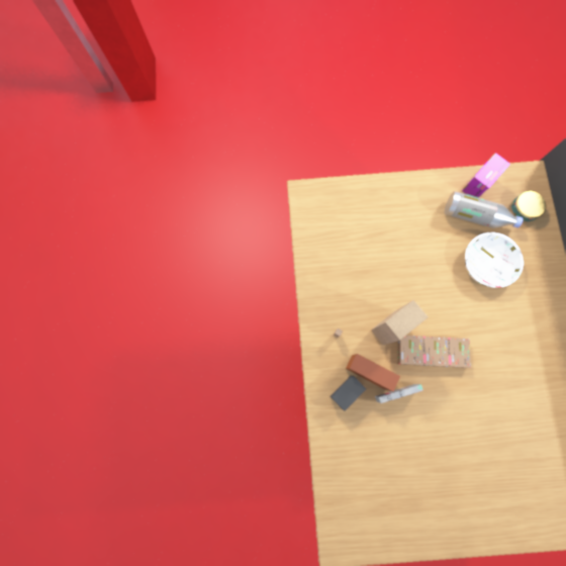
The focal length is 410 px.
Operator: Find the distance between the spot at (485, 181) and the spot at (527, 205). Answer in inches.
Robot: Approximately 6.2 inches
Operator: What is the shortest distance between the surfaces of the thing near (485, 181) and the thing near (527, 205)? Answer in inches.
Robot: Approximately 3.2 inches
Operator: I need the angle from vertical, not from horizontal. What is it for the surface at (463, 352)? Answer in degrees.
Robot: Approximately 90°
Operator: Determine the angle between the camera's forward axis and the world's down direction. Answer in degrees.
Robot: Approximately 13°
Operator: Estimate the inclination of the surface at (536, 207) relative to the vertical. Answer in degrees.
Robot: Approximately 90°
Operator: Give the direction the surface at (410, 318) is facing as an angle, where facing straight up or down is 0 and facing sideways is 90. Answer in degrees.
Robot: Approximately 0°
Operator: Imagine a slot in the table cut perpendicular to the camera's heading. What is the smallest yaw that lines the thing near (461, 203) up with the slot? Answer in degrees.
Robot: Approximately 18°
